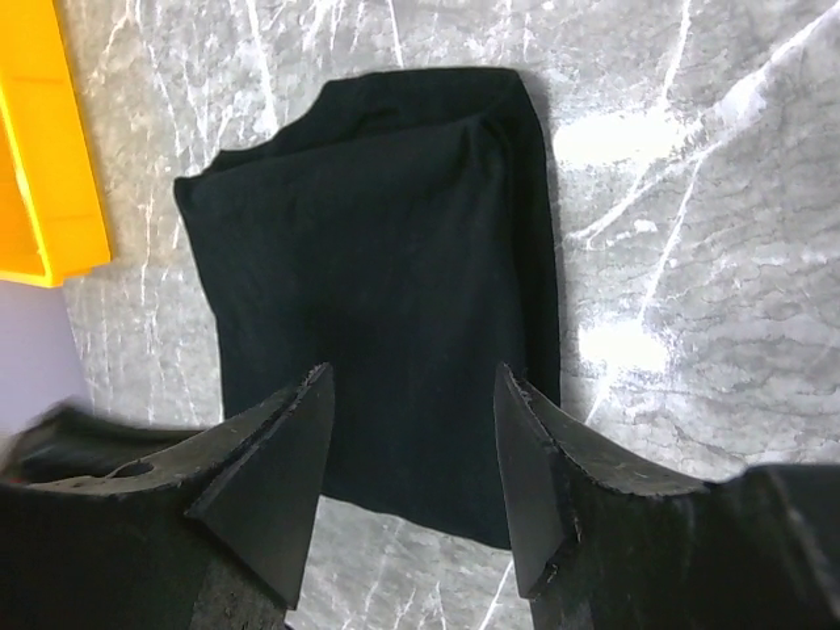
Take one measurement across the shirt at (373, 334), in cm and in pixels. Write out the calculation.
True span ≈ 25.4 cm
Edges: (351, 79), (389, 513)
Span in the image = √((389 - 351)² + (513 - 79)²) = 436 px
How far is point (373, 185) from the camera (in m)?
0.265
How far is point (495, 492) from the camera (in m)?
0.268
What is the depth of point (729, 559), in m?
0.037
